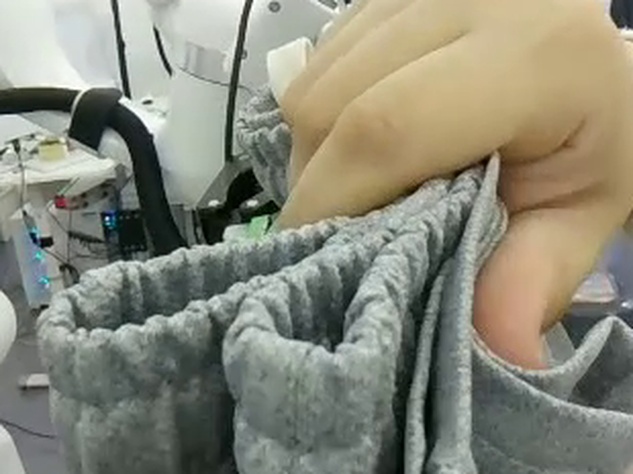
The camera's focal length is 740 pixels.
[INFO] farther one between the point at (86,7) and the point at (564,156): The point at (86,7).
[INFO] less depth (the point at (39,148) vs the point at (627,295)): The point at (39,148).
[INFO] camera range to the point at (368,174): 0.153m.
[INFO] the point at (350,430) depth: 0.095m.
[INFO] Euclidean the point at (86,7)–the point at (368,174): 2.576m.
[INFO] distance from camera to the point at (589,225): 0.169m.
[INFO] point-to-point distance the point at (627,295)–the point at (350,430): 3.071m.
